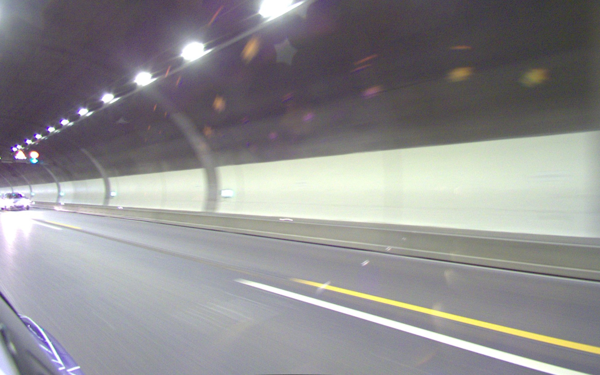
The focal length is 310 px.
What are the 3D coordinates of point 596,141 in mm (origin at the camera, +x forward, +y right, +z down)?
(8738, 8446, -1239)

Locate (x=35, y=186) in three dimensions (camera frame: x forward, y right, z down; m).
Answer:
(56.51, -47.05, 0.06)

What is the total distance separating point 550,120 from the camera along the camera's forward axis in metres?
9.20

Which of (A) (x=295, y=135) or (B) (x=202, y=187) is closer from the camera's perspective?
(A) (x=295, y=135)

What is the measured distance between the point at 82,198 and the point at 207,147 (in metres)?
29.9

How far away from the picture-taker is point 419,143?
11.8m

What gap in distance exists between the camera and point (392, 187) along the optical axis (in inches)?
505

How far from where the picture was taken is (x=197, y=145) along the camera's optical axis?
20477 millimetres

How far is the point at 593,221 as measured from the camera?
28.9 feet

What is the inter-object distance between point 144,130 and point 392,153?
18226mm

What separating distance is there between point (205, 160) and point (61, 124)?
15.5 metres

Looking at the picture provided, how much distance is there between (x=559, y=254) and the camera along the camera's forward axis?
518cm

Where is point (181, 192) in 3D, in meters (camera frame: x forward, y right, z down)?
(23.95, -8.76, 0.47)

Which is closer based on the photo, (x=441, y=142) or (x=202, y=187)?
(x=441, y=142)

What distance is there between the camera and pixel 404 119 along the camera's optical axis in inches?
461

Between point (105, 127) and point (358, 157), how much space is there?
21447mm

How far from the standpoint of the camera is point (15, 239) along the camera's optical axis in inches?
406

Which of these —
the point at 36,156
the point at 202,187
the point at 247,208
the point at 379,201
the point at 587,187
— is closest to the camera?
the point at 587,187

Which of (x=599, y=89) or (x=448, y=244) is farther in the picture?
(x=599, y=89)

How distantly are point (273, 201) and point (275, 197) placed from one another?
26 centimetres

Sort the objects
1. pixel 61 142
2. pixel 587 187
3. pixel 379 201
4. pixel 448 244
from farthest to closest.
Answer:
pixel 61 142
pixel 379 201
pixel 587 187
pixel 448 244

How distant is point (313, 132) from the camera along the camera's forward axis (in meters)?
14.4

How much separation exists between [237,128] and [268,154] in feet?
7.29
